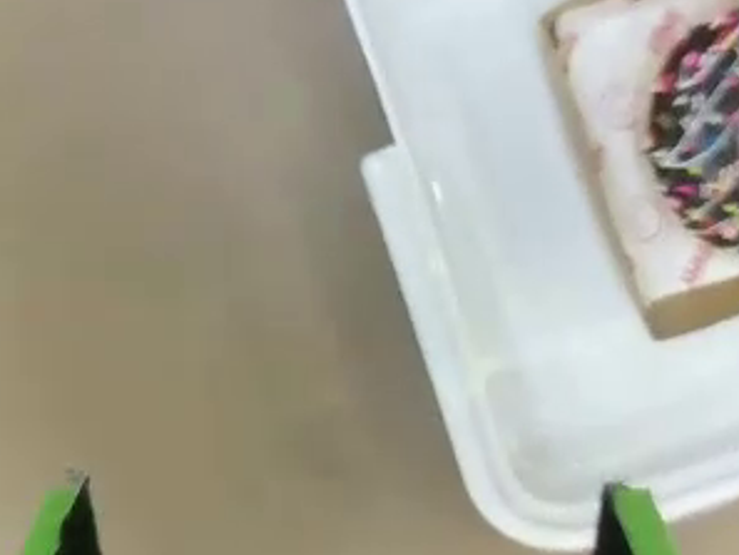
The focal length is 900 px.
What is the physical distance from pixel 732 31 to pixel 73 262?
0.282m

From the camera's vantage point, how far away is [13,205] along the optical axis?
0.368 meters

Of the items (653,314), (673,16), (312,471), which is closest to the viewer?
(673,16)

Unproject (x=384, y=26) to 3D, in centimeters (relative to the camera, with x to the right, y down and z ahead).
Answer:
(0.6, -9.6, 33.8)

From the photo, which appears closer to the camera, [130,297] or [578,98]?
[578,98]

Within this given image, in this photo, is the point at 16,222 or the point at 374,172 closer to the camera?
the point at 374,172

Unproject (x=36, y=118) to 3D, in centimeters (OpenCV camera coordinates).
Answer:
(-14.1, -6.7, 36.0)

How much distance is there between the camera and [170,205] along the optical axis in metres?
0.365

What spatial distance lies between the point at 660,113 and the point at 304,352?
0.566ft

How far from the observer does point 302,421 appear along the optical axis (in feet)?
1.254

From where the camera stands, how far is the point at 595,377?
14.40 inches

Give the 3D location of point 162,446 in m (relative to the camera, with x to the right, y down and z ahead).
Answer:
(-0.091, 0.075, 0.388)

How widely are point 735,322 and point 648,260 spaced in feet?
0.160

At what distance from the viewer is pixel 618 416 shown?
1.209 feet

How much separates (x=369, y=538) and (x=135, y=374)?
0.127 metres

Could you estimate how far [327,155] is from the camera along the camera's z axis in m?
0.359

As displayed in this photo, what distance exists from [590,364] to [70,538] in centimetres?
27.0

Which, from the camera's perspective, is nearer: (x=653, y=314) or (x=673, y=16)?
(x=673, y=16)

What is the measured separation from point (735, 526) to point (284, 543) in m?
0.208

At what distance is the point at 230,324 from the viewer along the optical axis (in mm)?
375

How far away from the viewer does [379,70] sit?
32.6cm

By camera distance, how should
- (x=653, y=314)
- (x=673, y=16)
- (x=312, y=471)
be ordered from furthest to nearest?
(x=312, y=471), (x=653, y=314), (x=673, y=16)

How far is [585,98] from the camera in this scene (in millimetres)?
336
